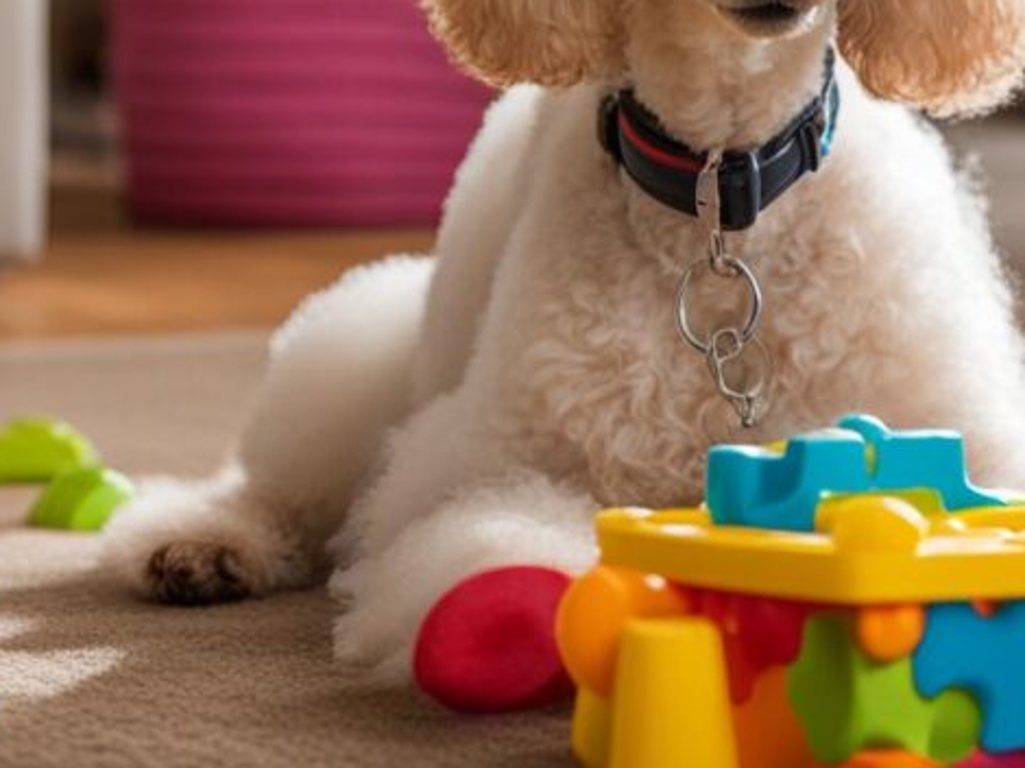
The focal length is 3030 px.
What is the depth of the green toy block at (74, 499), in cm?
219.5
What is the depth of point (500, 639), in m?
1.523
